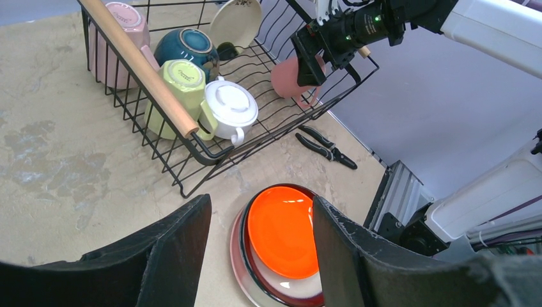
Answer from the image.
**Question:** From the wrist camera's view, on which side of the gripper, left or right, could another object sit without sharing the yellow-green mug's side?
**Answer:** right

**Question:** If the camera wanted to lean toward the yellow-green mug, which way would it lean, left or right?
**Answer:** left

